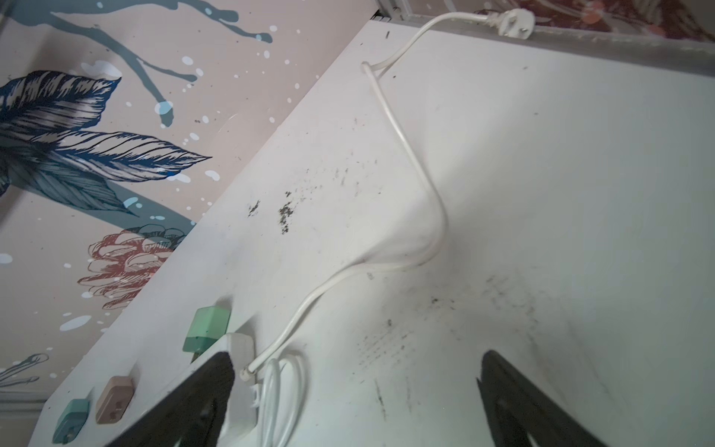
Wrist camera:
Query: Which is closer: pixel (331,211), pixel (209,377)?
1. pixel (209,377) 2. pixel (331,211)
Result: 1
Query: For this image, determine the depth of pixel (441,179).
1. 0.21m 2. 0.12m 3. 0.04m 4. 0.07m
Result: 1
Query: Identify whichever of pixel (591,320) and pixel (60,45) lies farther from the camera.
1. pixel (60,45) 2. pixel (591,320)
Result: 1
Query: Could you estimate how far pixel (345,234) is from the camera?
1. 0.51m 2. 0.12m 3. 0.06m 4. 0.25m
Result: 4
